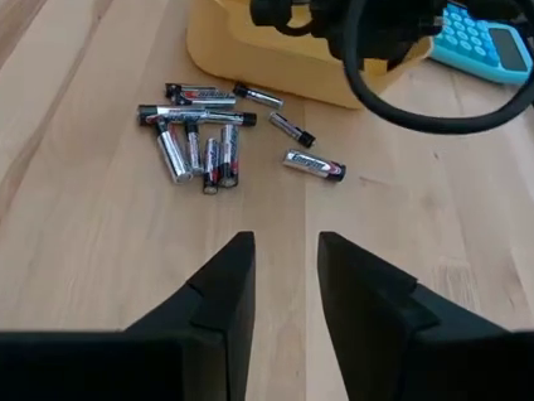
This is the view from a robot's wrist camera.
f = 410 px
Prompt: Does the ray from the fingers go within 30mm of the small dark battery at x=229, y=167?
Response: No

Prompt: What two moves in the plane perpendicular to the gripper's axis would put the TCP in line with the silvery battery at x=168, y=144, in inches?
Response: Left by 2.6in, down by 1.0in

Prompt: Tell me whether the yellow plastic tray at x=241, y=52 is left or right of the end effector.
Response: Left

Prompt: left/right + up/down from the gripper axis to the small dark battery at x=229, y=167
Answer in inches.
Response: Left by 0.9in, down by 1.6in

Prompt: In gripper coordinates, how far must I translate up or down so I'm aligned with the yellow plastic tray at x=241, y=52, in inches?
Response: Up by 1.3in

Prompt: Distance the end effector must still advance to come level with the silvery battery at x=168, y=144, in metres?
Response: 0.178m

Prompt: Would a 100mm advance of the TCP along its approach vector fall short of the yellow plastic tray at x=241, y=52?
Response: Yes

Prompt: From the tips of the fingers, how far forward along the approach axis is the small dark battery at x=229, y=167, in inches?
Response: 7.0in

